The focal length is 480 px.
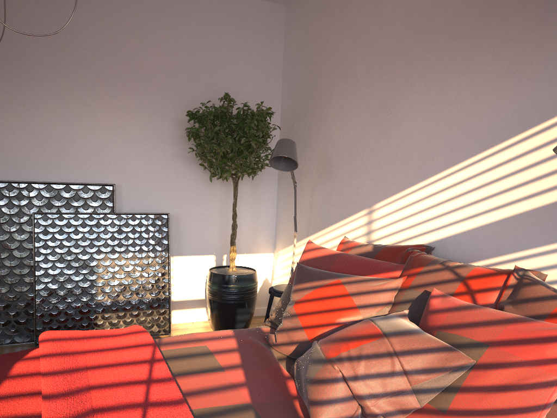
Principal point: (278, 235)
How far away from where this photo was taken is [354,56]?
11.2ft

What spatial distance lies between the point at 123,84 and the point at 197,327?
2.14m

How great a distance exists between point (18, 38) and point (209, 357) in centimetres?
293

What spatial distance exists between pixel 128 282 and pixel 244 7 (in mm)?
2583

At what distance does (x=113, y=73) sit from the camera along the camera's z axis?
12.7ft

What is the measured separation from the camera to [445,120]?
105 inches

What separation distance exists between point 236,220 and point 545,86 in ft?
9.46

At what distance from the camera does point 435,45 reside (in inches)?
107

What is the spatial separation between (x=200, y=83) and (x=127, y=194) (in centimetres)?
115

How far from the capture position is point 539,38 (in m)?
2.14

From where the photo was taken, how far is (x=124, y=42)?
12.7 feet

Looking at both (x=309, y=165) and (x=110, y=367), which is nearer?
(x=110, y=367)

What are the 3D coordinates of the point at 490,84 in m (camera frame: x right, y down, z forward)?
(1.05, -0.75, 2.38)

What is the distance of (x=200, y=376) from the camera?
197cm

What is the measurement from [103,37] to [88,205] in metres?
1.33

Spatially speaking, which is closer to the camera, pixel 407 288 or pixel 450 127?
pixel 407 288

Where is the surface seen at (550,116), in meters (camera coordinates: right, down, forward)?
(1.18, -0.52, 2.10)

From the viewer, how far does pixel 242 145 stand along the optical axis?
381cm

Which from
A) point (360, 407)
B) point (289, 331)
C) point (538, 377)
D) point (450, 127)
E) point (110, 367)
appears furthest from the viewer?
point (450, 127)

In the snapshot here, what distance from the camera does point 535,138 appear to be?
2165 mm

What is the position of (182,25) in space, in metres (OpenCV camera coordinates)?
(-0.81, -1.76, 4.04)

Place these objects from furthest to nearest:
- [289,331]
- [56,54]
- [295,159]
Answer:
[56,54], [295,159], [289,331]

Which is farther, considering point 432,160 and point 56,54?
point 56,54
